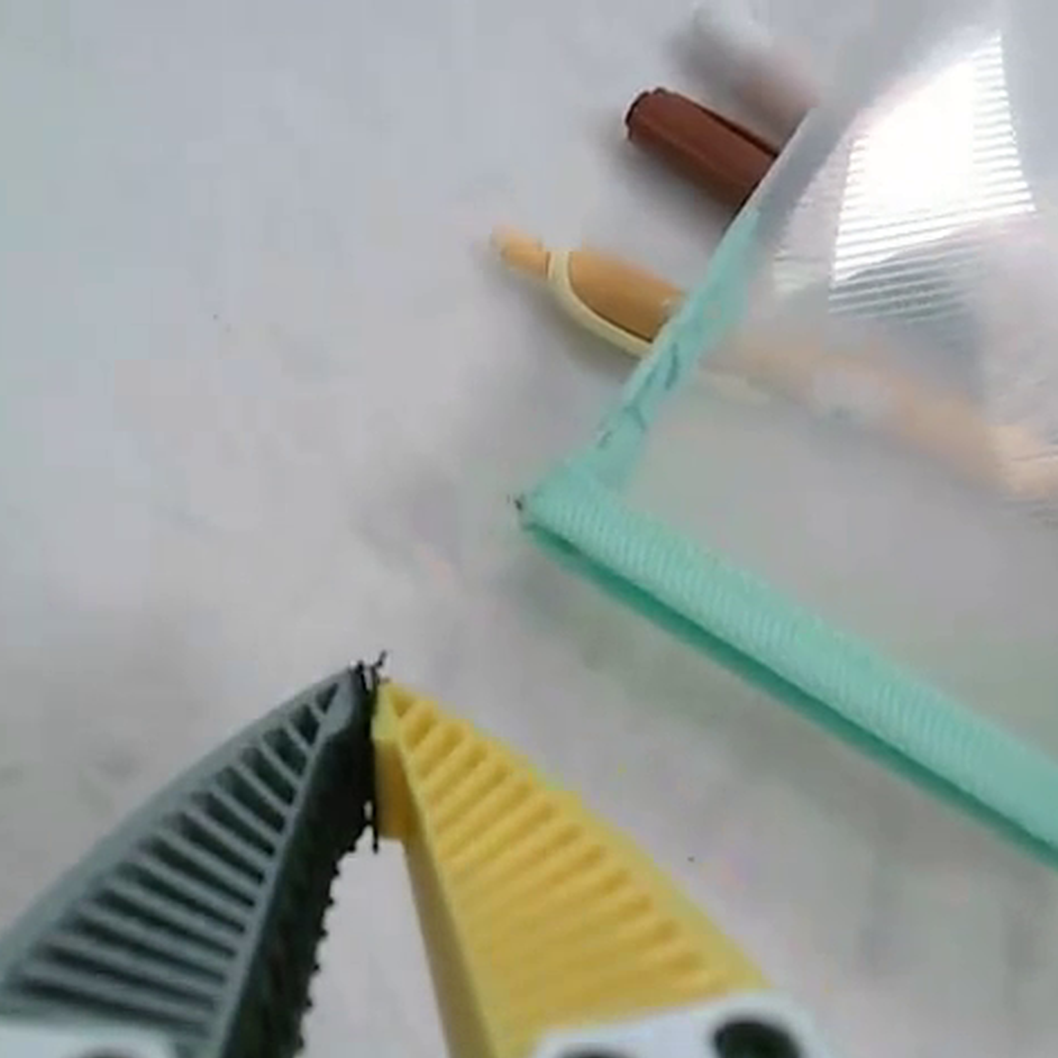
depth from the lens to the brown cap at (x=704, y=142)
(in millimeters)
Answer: Depth: 190 mm.
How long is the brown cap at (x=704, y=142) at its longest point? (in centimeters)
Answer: About 2.9 cm, I think.
